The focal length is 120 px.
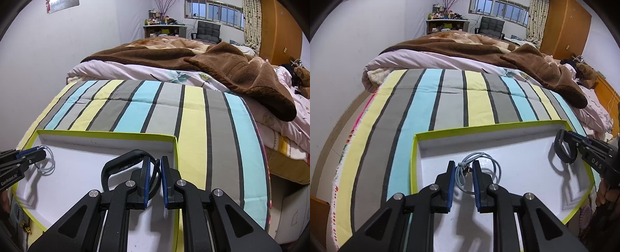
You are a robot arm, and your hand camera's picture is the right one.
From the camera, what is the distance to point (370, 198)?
9.5 centimetres

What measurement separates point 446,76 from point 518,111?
0.584 feet

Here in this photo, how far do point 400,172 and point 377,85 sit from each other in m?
0.485

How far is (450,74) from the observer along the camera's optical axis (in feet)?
0.871

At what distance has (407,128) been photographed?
164 millimetres

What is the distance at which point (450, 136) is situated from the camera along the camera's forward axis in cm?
13.8

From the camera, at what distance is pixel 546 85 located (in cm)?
41.1

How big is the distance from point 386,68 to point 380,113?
0.383 meters

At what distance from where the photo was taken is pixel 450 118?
0.186 m

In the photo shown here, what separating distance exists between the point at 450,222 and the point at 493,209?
2.71 inches

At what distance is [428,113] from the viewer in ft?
0.613

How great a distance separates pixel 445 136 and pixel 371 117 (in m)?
0.150

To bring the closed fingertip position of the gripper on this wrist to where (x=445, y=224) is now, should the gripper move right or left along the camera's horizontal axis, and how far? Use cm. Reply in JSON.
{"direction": "left", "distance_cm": 1.8}

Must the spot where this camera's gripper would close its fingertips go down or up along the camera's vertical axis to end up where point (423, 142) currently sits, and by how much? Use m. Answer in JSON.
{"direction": "up", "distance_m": 0.025}

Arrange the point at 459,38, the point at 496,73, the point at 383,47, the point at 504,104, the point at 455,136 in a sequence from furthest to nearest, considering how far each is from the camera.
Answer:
1. the point at 383,47
2. the point at 459,38
3. the point at 496,73
4. the point at 504,104
5. the point at 455,136

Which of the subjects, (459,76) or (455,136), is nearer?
(455,136)

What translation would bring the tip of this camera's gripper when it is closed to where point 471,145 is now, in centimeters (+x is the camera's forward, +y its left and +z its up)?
(2.5, -1.2, 2.0)

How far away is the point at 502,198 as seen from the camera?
0.061 meters

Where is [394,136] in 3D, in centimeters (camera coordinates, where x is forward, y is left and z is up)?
(15.3, 9.9, -0.5)

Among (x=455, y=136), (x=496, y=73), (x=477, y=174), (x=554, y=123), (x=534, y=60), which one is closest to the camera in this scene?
(x=477, y=174)

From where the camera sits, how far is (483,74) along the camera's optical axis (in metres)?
0.282

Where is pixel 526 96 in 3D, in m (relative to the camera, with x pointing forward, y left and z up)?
(0.255, -0.155, 0.092)

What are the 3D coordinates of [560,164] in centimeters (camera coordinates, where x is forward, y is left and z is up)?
(15.4, -17.2, -5.4)

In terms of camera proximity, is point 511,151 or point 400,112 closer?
point 511,151

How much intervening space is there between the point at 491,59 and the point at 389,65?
1.604 ft

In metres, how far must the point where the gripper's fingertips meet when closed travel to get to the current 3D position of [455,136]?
0.033

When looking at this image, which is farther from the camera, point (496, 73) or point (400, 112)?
point (496, 73)
